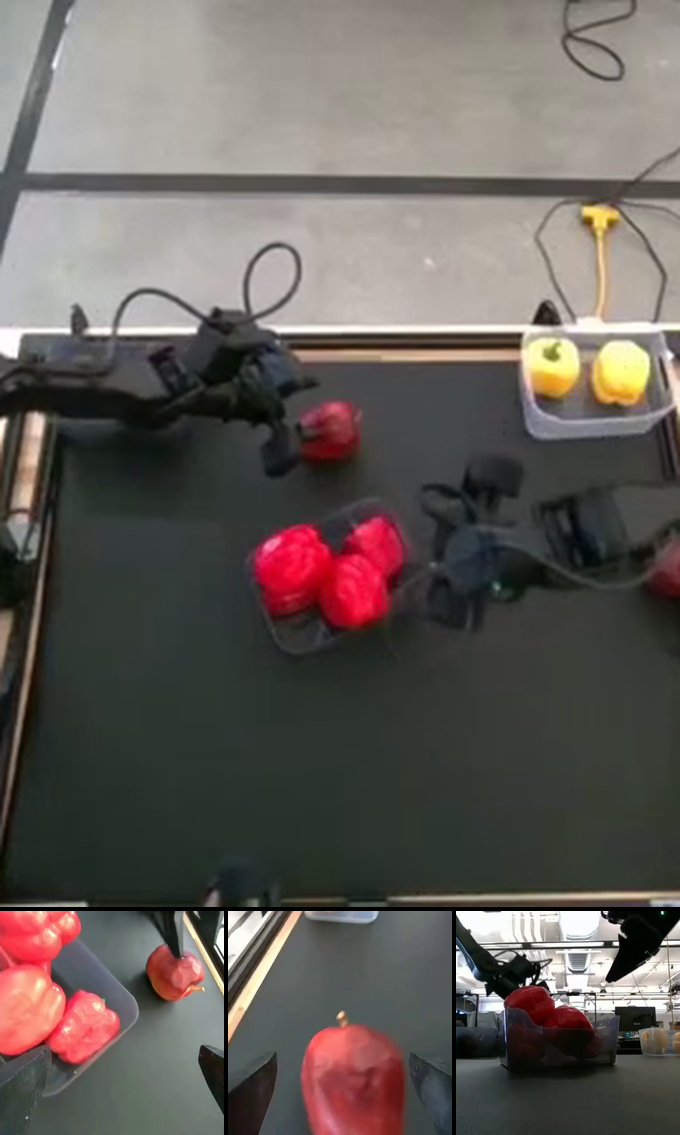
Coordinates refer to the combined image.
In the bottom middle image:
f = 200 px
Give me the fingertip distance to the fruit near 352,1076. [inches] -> It measures 0.4in.
